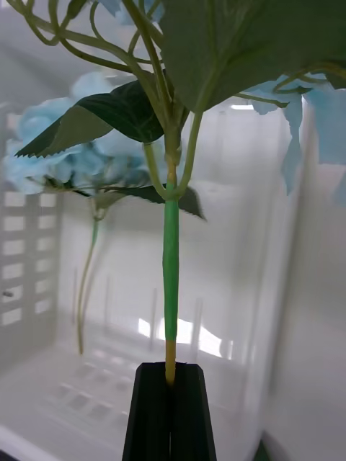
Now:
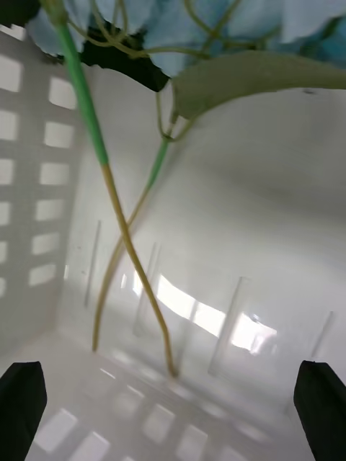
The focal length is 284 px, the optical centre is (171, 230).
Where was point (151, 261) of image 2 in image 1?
[107, 287]
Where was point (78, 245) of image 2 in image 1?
[64, 285]
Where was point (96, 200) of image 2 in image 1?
[72, 255]
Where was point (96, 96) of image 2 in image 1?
[67, 197]
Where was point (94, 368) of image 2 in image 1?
[80, 362]
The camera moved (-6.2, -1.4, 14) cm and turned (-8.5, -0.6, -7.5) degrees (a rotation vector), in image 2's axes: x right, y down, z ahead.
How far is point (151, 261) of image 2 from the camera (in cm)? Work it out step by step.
Match in image 1: (107, 287)
Lens distortion: small
Corrected for the turn = (107, 287) rotated by (8.5, 0.6, 7.5) degrees = (107, 236)
Disparity in x = 107 − 151 = -44 px
Pixels from centre = 107 − 171 = -64 px
Depth = (focal length × move right − pixels from centre × move ahead) / disparity = (284 × (-6.2) − (-64) × 14) / (-44) = (-1760.8 − (-896)) / (-44) = -864.8 / (-44) = 19.7 cm
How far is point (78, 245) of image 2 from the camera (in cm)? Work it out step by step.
Match in image 1: (64, 285)
Lens distortion: small
Corrected for the turn = (64, 285) rotated by (8.5, 0.6, 7.5) degrees = (65, 228)
Disparity in y = 228 − 245 = -17 px
Pixels from centre = 228 − 230 = -2 px
Depth = (focal length × move down − pixels from centre × move ahead) / disparity = (284 × (-1.4) − (-2) × 14) / (-17) = (-397.6 − (-28)) / (-17) = -369.6 / (-17) = 21.7 cm
